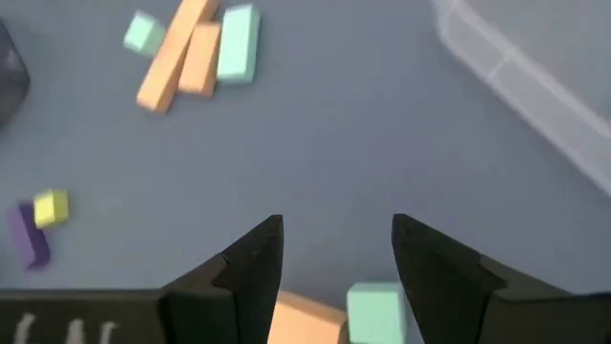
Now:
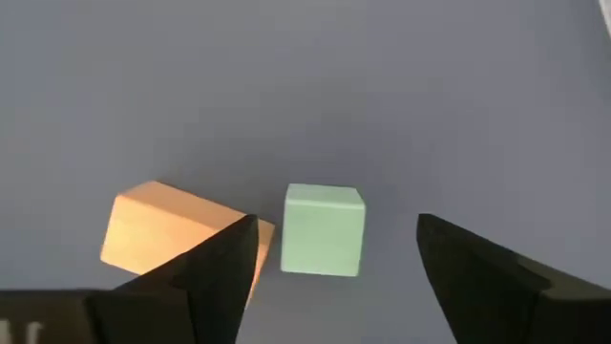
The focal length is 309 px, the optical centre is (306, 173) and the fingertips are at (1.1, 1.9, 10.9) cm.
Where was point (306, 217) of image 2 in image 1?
[363, 304]
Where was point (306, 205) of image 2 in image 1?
[362, 295]
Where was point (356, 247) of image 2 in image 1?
[398, 326]
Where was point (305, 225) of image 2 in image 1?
[363, 311]
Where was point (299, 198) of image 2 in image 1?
[357, 290]
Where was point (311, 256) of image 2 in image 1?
[370, 334]
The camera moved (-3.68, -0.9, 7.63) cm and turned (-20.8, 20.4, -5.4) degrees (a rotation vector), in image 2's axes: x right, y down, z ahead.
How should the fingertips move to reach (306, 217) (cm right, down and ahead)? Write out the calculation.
In image 1: (363, 304)
Lens distortion: small
With the camera's turn undone = (363, 304) rotated by (20.8, -20.4, 5.4) degrees = (244, 183)
Disparity in x = 244 - 306 = -62 px
Pixels from centre = 244 - 306 = -62 px
Depth = (focal length · move right - pixels from centre · move ahead) / disparity = (309 · (-3.68) - (-62) · 7.63) / (-62) = (-1137.12 - (-473.06)) / (-62) = -664.06 / (-62) = 10.7 cm
Right of the camera = (x - centre x) · depth / focal length = (306 - 306) · 10.7 / 309 = 0.0 cm
Down from the camera = (y - centre y) · depth / focal length = (217 - 173) · 10.7 / 309 = 1.5 cm
Offset = (right, down, depth) - fingertips = (0.0, 1.5, 10.7) - (1.1, 1.9, 10.9) = (-1.1, -0.4, -0.2) cm
Is that point where the fingertips would close? yes
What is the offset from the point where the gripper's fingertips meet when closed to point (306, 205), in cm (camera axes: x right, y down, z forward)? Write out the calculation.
In image 1: (362, 295)
Lens distortion: small
With the camera's turn undone = (362, 295) rotated by (20.8, -20.4, 5.4) degrees = (244, 176)
Disparity in x = 244 - 306 = -62 px
Pixels from centre = 244 - 306 = -62 px
Depth = (focal length · move right - pixels from centre · move ahead) / disparity = (309 · (-3.68) - (-62) · 7.63) / (-62) = (-1137.12 - (-473.06)) / (-62) = -664.06 / (-62) = 10.7 cm
Right of the camera = (x - centre x) · depth / focal length = (306 - 306) · 10.7 / 309 = 0.0 cm
Down from the camera = (y - centre y) · depth / focal length = (205 - 173) · 10.7 / 309 = 1.1 cm
Offset = (right, down, depth) - fingertips = (0.0, 1.1, 10.7) - (1.1, 1.9, 10.9) = (-1.1, -0.8, -0.2) cm
Is that point where the fingertips would close? yes
